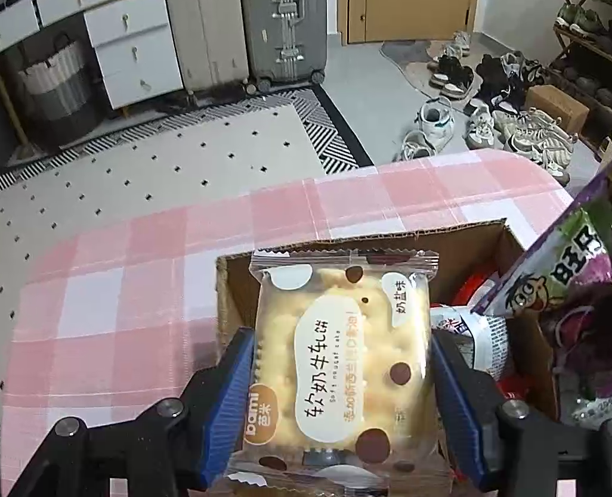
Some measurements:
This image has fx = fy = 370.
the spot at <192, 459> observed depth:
7 cm.
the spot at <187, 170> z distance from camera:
152 cm.
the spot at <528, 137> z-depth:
144 cm.
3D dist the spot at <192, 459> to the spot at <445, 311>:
25 cm.
